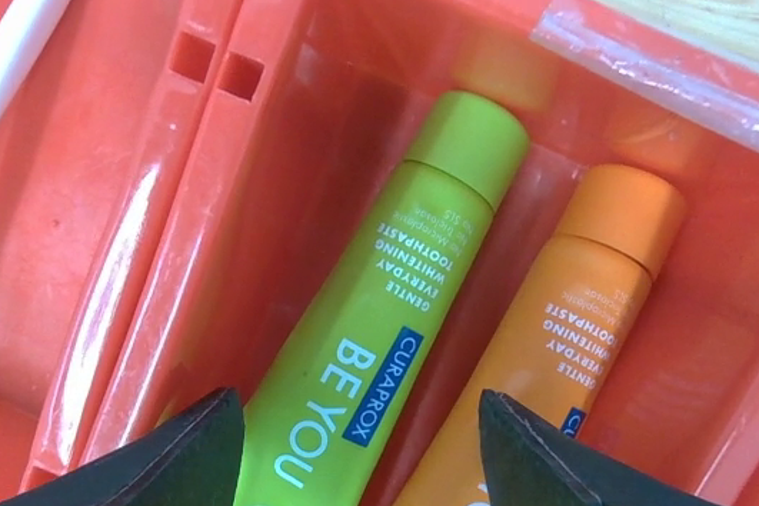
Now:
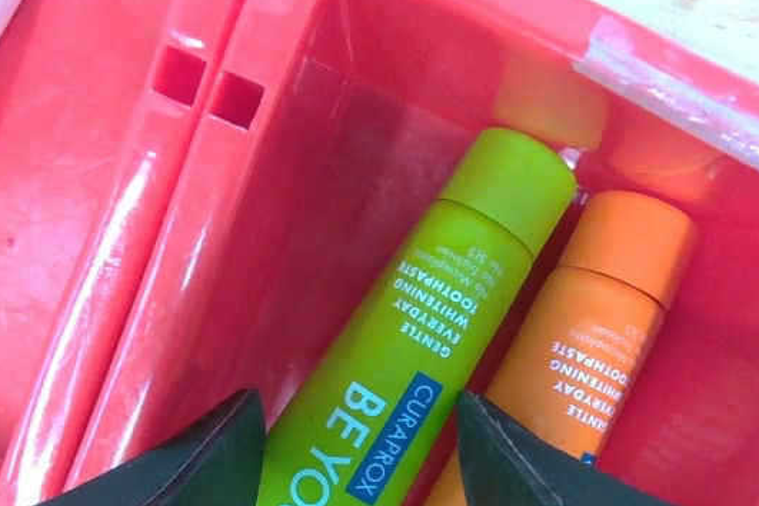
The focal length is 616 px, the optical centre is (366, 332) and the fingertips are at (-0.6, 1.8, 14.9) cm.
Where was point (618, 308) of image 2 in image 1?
[607, 272]
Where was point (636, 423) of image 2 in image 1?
[624, 381]
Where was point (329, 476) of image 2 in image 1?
[327, 426]
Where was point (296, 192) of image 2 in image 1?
[306, 170]
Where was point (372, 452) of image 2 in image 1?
[365, 401]
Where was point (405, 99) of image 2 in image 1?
[408, 86]
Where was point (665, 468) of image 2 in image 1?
[648, 419]
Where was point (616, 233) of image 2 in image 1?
[607, 203]
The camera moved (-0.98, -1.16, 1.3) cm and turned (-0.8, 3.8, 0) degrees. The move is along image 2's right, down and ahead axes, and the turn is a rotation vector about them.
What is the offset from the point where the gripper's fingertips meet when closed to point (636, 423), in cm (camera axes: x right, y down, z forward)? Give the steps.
Match in image 1: (624, 381)
Lens distortion: small
Without the rotation = (624, 381) rotated by (0.8, -3.8, 0) degrees = (577, 371)
Shift in x = 577 - 636 = -59 px
Pixels from centre = 577 - 366 = 211 px
Depth = (focal length * move right - pixels from centre * move ahead) / shift = (616 * (-0.98) - 211 * 1.3) / (-59) = (-603.68 - 274.3) / (-59) = -877.98 / (-59) = 14.9 cm
Right of the camera = (x - centre x) * depth / focal length = (636 - 366) * 14.9 / 616 = 6.5 cm
Down from the camera = (y - centre y) * depth / focal length = (423 - 332) * 14.9 / 616 = 2.2 cm
Offset = (right, down, depth) - fingertips = (6.5, 2.2, 14.9) - (-0.6, 1.8, 14.9) = (7.1, 0.4, 0.0) cm
Between the fingers? no
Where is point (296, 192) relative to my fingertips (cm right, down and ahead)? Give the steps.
Match in image 1: (306, 170)
Lens distortion: small
Without the rotation = (306, 170) rotated by (0.8, -3.8, 0) degrees = (264, 159)
Shift in y = 159 - 192 = -33 px
Pixels from centre = 159 - 332 = -173 px
Depth = (focal length * move down - pixels from centre * move ahead) / shift = (616 * (-1.16) - (-173) * 1.3) / (-33) = (-714.56 - (-224.9)) / (-33) = -489.66 / (-33) = 14.8 cm
Right of the camera = (x - centre x) * depth / focal length = (296 - 366) * 14.8 / 616 = -1.7 cm
Down from the camera = (y - centre y) * depth / focal length = (192 - 332) * 14.8 / 616 = -3.4 cm
Offset = (right, down, depth) - fingertips = (-1.7, -3.4, 14.8) - (-0.6, 1.8, 14.9) = (-1.1, -5.2, -0.1) cm
Between the fingers? no
